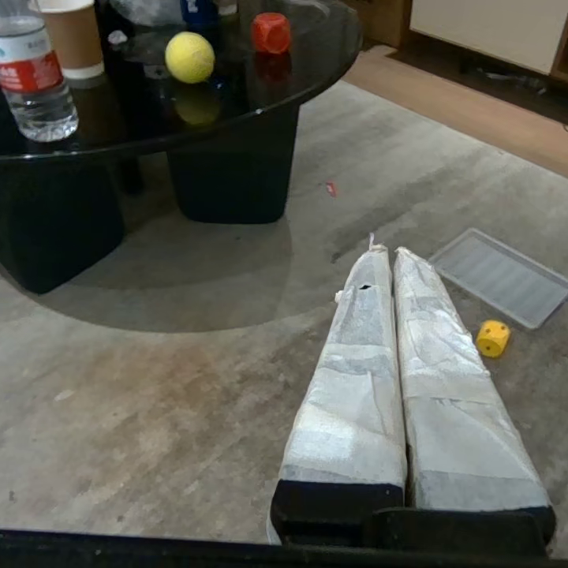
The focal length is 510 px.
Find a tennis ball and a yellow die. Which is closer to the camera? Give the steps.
Tennis ball: pixel (188, 48), depth ≈ 68.0 cm
Yellow die: pixel (493, 336), depth ≈ 91.3 cm
Compare the depths: 68.0 < 91.3
Closer to the camera: tennis ball
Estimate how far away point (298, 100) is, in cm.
71.1
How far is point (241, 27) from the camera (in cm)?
90.0
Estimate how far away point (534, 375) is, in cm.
91.7
